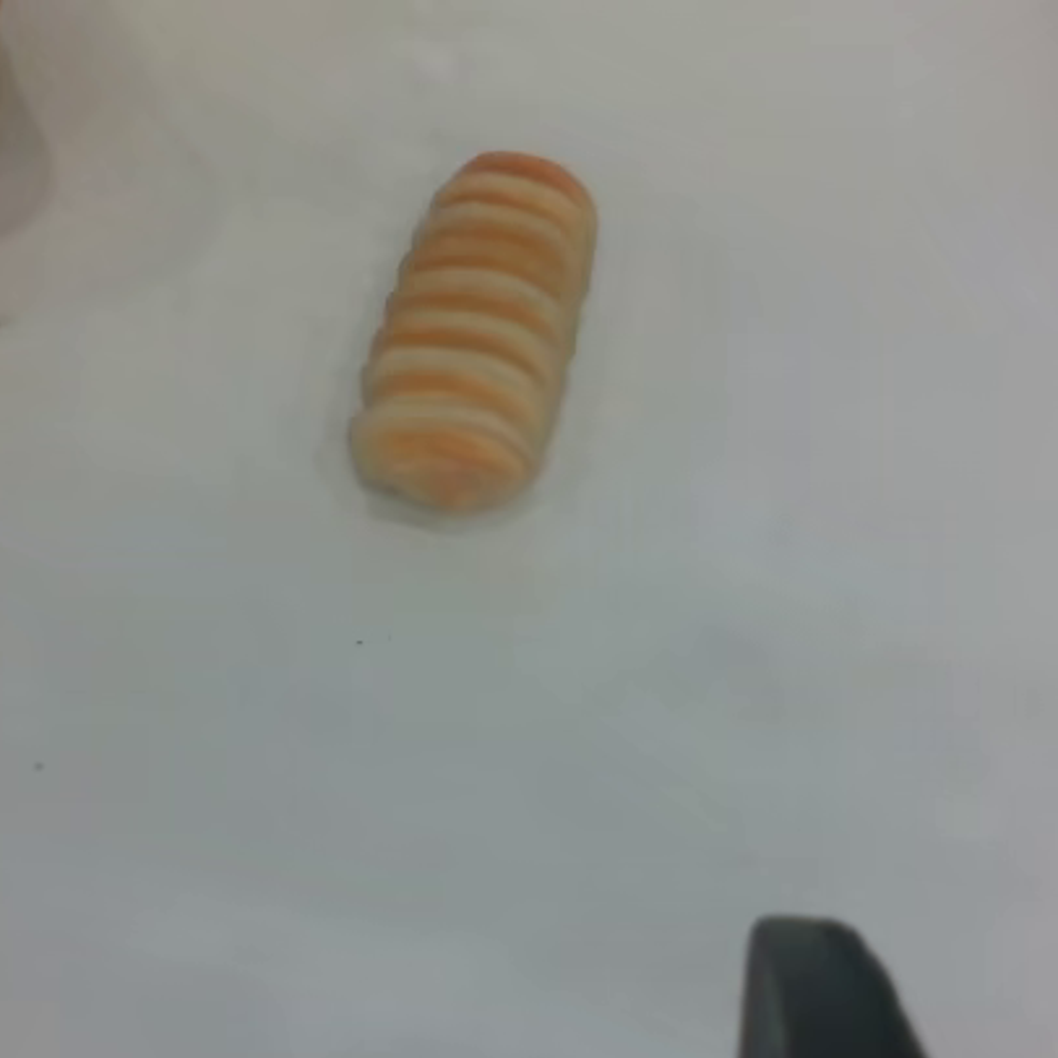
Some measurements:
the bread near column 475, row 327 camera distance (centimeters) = 51
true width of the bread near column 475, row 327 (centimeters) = 6
